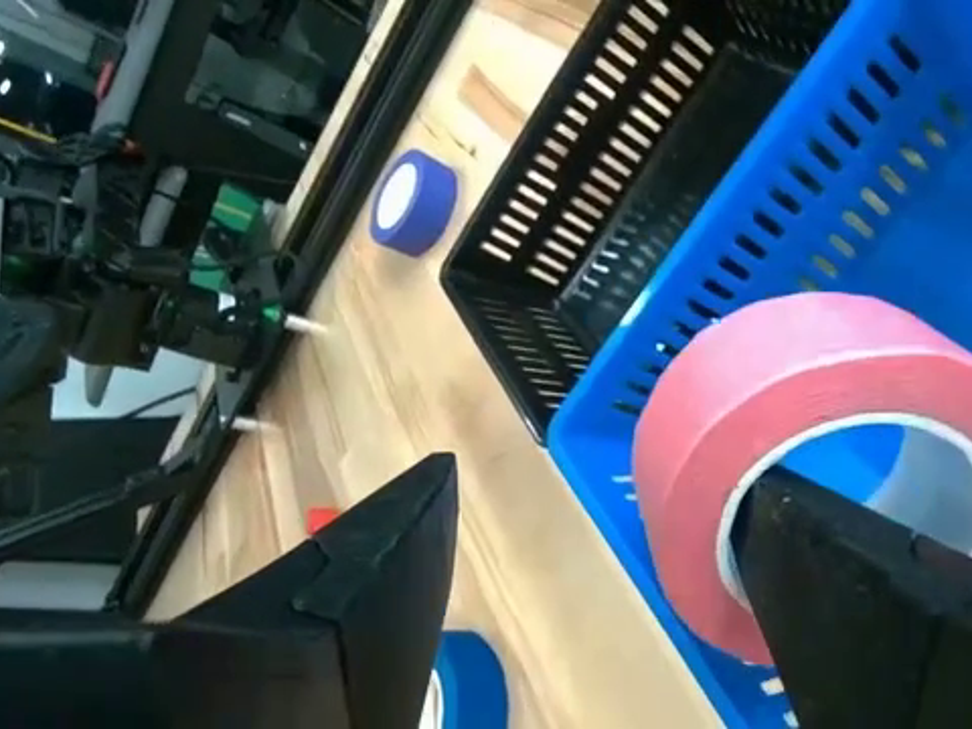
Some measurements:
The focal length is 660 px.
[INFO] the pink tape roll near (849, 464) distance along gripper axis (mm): 62
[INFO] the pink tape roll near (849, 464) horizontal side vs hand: right
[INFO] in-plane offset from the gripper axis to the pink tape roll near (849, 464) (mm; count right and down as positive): (74, 32)
